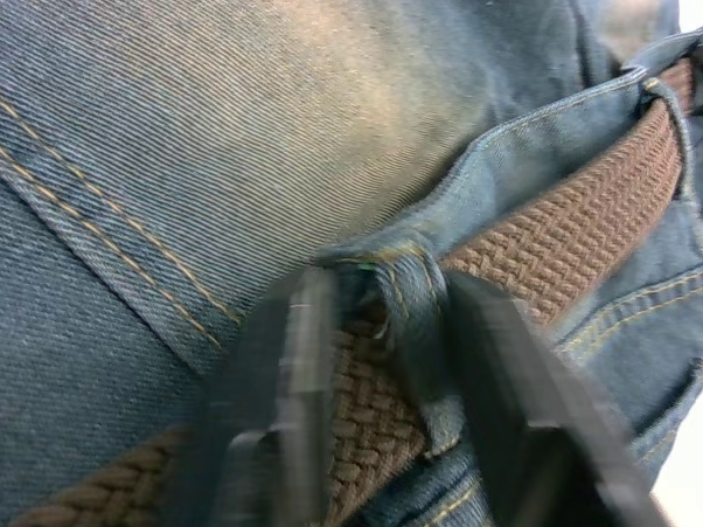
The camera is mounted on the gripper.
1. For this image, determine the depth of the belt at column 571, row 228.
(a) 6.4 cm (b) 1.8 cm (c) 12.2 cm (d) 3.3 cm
(c)
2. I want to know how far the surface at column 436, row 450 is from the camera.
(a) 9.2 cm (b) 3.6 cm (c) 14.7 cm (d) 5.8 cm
(a)
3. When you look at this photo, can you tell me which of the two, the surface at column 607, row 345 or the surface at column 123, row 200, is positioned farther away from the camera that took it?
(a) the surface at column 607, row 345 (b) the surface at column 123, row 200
(a)
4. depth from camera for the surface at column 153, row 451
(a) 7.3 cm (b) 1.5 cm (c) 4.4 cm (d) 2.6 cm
(a)
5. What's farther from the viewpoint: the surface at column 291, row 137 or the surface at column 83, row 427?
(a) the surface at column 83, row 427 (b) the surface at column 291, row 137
(b)
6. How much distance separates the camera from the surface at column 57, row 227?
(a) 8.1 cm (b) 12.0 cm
(a)
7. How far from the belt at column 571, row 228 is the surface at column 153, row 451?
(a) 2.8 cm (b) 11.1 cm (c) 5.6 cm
(b)
